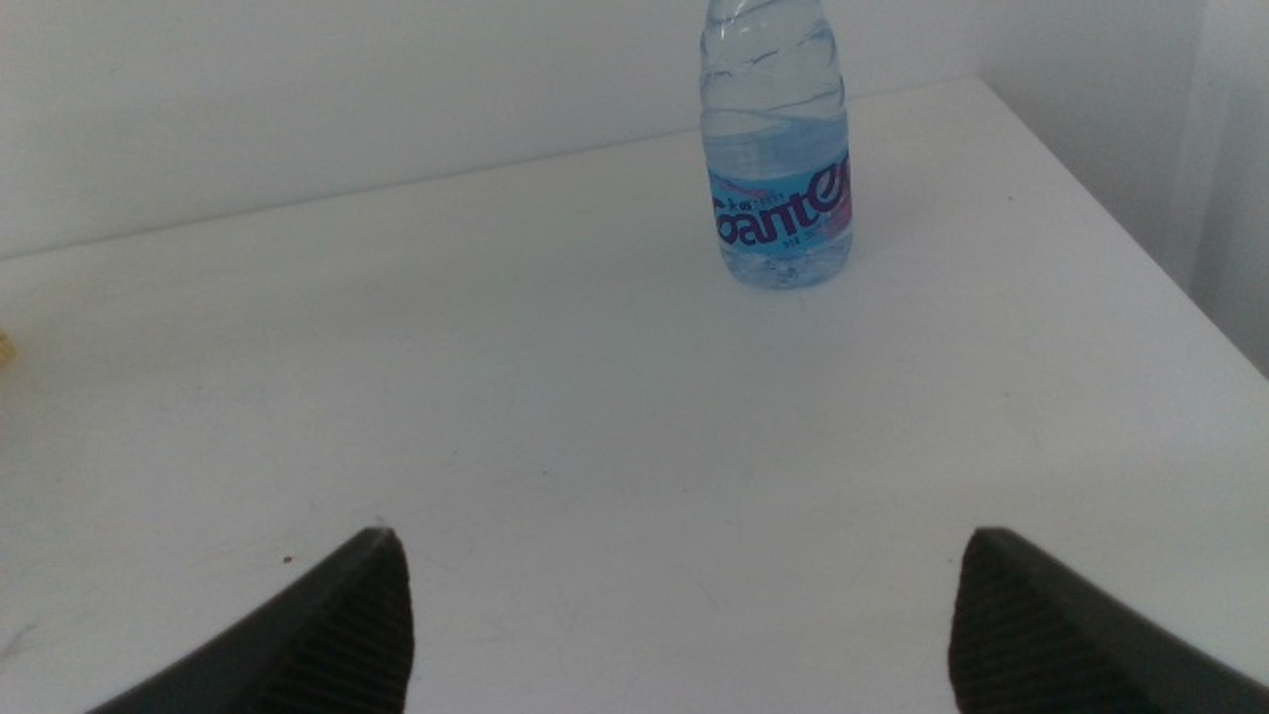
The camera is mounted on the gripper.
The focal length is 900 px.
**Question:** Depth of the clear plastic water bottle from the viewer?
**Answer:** 15.0 in

